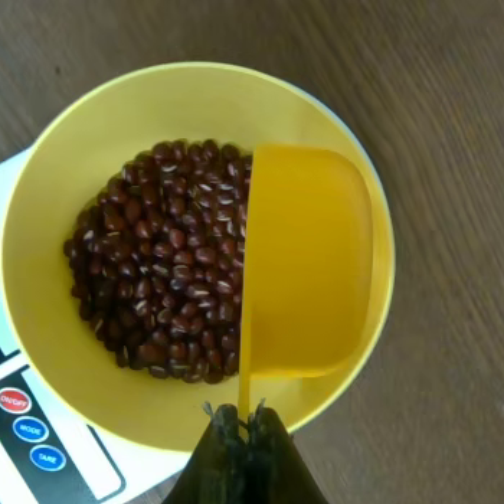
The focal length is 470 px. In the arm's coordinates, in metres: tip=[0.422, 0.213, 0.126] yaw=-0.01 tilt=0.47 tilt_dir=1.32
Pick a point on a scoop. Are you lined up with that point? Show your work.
Scoop: pixel (308, 215)
Going straight down, the gripper lands at: (226, 357)
Error right in the picture: about 0.013 m
Error up in the picture: about 0.045 m
Picture right, in the arm's axes = (cos(yaw), sin(yaw)) = (cos(-0.01), sin(-0.01)) = (1.000, -0.010)
Picture up, in the arm's axes = (-sin(yaw), cos(yaw)) = (0.010, 1.000)
Move = error right * picture right + error up * picture up = 0.013 * (1.000, -0.010) + 0.045 * (0.010, 1.000) = (0.013, 0.045) m
Target = tip + move = (0.422, 0.213) + (0.013, 0.045) = (0.435, 0.258) m
Distance to move = sqrt(0.013^2 + 0.045^2) = 0.047 m
Lined up (within 0.02 m)? 0.047 >= 0.02, so no
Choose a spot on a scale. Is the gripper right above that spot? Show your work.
Scale: pixel (49, 468)
Going straight down, the gripper lands at: (226, 357)
Error right in the picture: about -0.074 m
Error up in the picture: about -0.053 m
Picture right, in the arm's axes = (cos(yaw), sin(yaw)) = (cos(-0.01), sin(-0.01)) = (1.000, -0.010)
Picture up, in the arm's axes = (-sin(yaw), cos(yaw)) = (0.010, 1.000)
Move = error right * picture right + error up * picture up = -0.074 * (1.000, -0.010) + (-0.053) * (0.010, 1.000) = (-0.075, -0.052) m
Target = tip + move = (0.422, 0.213) + (-0.075, -0.052) = (0.347, 0.161) m
Distance to move = sqrt((-0.075)^2 + (-0.052)^2) = 0.091 m
Lined up (within 0.02 m)? 0.091 >= 0.02, so no
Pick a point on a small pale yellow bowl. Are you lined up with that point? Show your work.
Small pale yellow bowl: pixel (196, 101)
Going straight down, the gripper lands at: (226, 357)
Error right in the picture: about -0.013 m
Error up in the picture: about 0.090 m
Picture right, in the arm's axes = (cos(yaw), sin(yaw)) = (cos(-0.01), sin(-0.01)) = (1.000, -0.010)
Picture up, in the arm's axes = (-sin(yaw), cos(yaw)) = (0.010, 1.000)
Move = error right * picture right + error up * picture up = -0.013 * (1.000, -0.010) + 0.090 * (0.010, 1.000) = (-0.012, 0.090) m
Target = tip + move = (0.422, 0.213) + (-0.012, 0.090) = (0.410, 0.303) m
Distance to move = sqrt((-0.012)^2 + 0.090^2) = 0.091 m
Lined up (within 0.02 m)? 0.091 >= 0.02, so no
